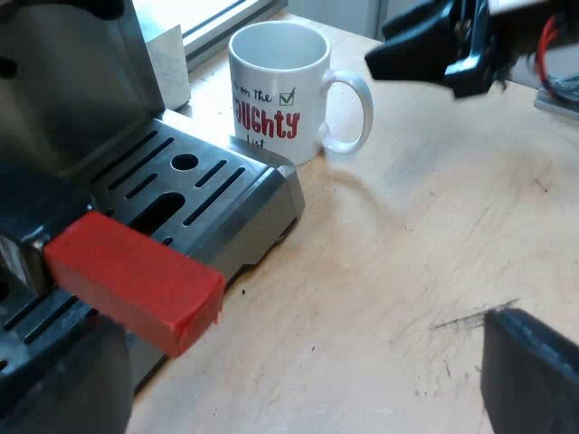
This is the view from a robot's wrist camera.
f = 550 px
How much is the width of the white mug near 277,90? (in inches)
Around 4.3 in across.
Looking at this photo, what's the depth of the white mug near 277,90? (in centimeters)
Somewhere near 41.7 cm.
